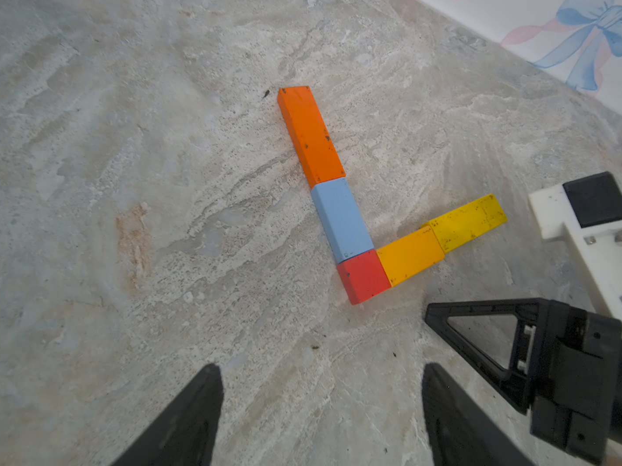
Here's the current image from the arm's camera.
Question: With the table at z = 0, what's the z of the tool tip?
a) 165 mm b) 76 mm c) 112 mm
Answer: c)

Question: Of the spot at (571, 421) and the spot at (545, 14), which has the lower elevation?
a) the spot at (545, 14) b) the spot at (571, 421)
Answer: a)

